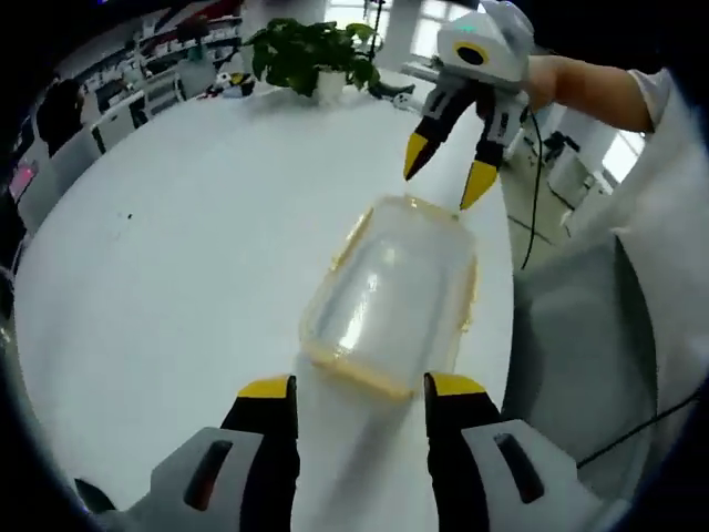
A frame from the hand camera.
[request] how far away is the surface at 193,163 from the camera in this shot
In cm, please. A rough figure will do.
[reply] ~33 centimeters
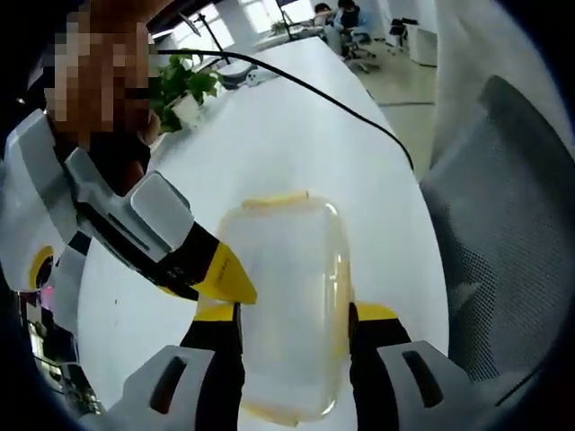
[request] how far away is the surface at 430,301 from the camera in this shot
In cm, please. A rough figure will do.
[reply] ~14 centimeters
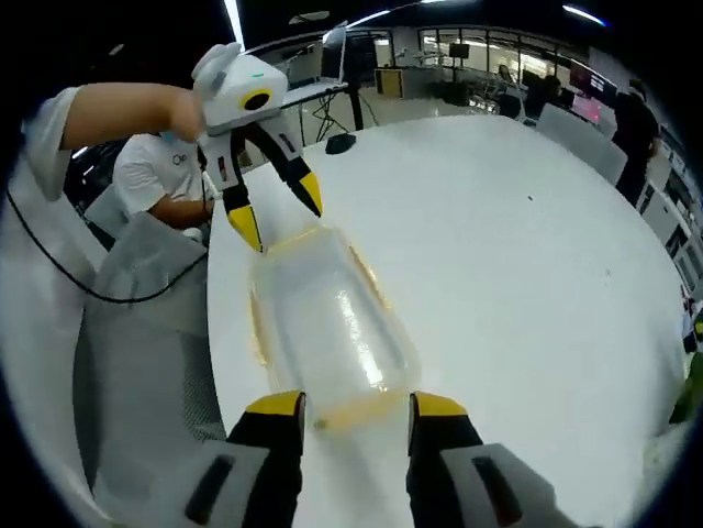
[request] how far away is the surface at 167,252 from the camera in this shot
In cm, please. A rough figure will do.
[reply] ~31 centimeters
